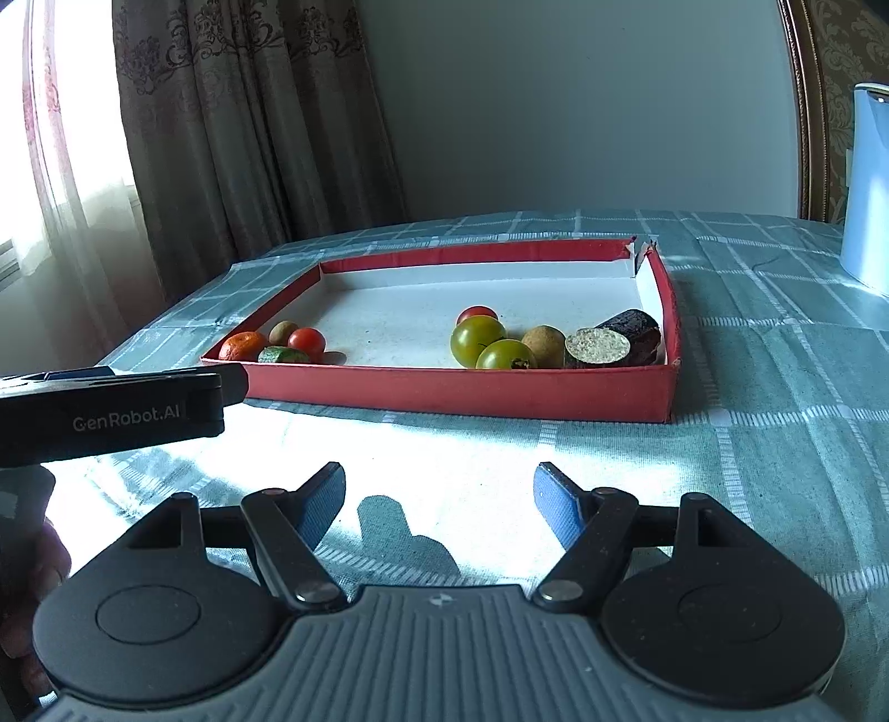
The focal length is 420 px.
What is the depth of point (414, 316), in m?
0.339
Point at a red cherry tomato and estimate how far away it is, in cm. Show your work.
Pixel: (306, 340)
Opposite edges: (294, 331), (323, 354)
Span in the image = √((323 − 294)² + (354 − 331)²) = 37 px
True span ≈ 2.8 cm
Distance = focal length × true span / span in the image = 420 × 2.8 / 37 = 31.8 cm
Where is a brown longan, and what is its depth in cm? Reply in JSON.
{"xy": [543, 346], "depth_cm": 22.5}
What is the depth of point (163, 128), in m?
0.714
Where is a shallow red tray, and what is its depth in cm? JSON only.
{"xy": [462, 389], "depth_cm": 21.2}
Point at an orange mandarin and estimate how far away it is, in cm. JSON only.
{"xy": [242, 346], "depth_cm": 28.5}
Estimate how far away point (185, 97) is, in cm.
68.9
